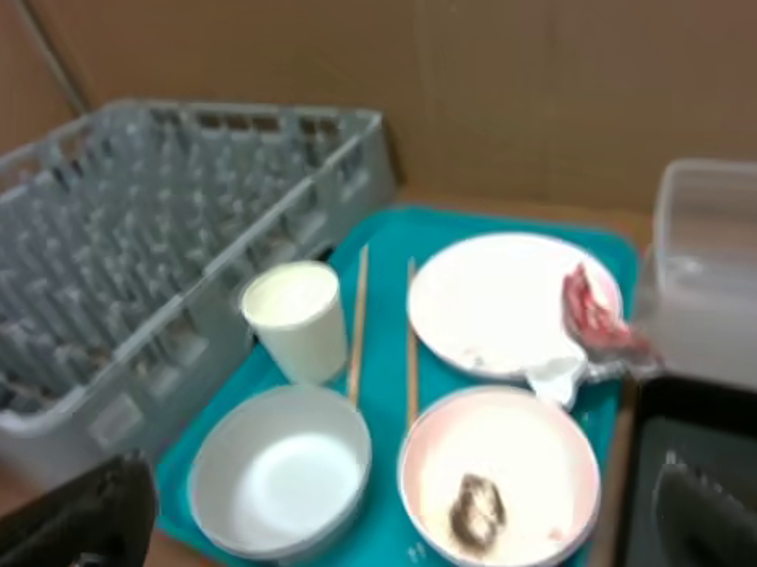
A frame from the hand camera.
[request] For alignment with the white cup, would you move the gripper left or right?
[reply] Left.
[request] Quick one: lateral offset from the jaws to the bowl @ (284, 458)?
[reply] Left 9.2 cm.
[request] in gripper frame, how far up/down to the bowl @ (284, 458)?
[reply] Down 21.0 cm.
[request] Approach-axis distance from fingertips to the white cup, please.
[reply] Approximately 31.1 cm.
